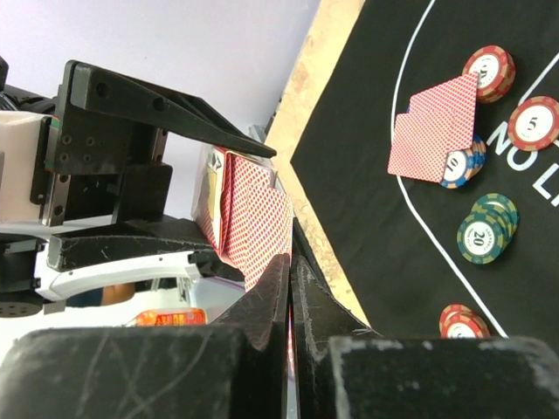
> Which object, point (106, 371) or point (29, 39), has more distance to the camera?
point (29, 39)
> At what distance from the camera does point (540, 333) appear, in cm? Just the number.
25.7
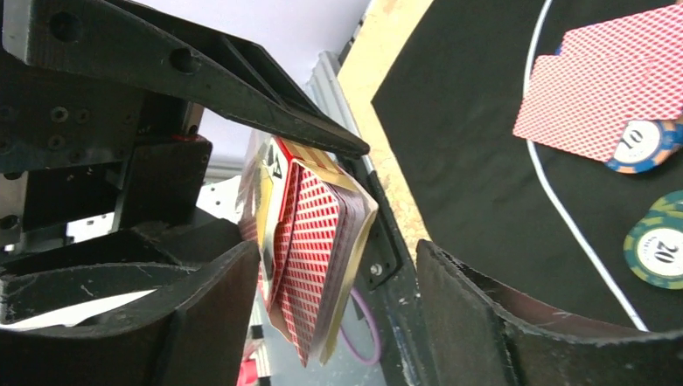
> Which object, point (247, 210) or point (159, 46), has more distance to the camera?
point (247, 210)
> At what distance from the camera does point (658, 134) appear, in cm? Just the number.
21.6
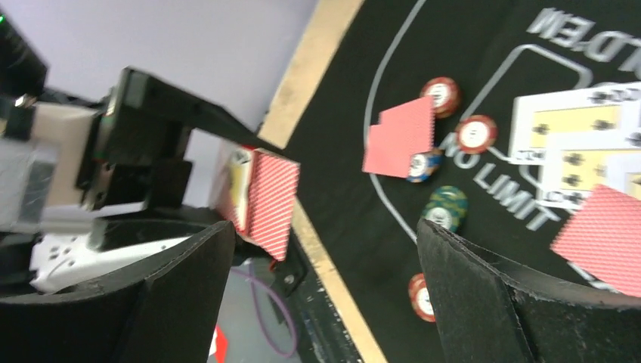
> Which object, point (166, 67) or point (172, 212), has more distance to the camera?
point (166, 67)
> At what distance from the camera does point (167, 155) appear, in cm? Just the number.
25.5
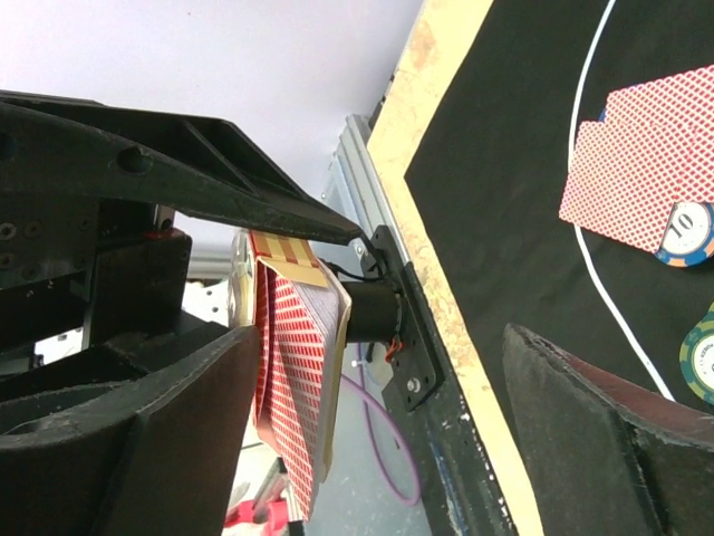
> Which object, point (561, 54) or point (283, 367), has more distance to the camera?
point (561, 54)
> At what distance from the camera does point (621, 58) appear, in cm? Just the number.
27.9
